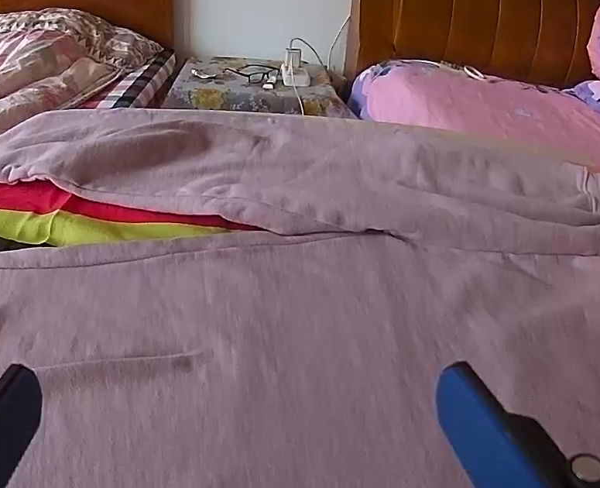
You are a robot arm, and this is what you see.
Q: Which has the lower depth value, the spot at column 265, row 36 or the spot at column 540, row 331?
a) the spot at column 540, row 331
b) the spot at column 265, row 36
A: a
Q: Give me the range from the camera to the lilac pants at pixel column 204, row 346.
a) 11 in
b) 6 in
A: a
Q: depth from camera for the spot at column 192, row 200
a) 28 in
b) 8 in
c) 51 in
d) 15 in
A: d
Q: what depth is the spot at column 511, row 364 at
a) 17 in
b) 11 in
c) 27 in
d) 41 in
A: b
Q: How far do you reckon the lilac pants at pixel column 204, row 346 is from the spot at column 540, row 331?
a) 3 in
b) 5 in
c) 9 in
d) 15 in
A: c
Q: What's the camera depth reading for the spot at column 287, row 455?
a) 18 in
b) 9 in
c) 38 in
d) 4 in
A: b
